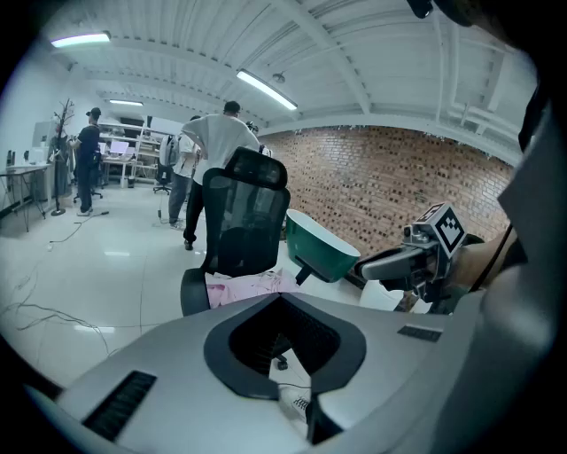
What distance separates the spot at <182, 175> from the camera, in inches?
58.2
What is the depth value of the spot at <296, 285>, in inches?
27.6
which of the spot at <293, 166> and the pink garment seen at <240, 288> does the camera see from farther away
spot at <293, 166>
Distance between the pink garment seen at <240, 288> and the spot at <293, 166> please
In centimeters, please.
295.5
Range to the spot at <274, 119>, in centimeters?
362.3
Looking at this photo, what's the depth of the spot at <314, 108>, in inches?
98.2
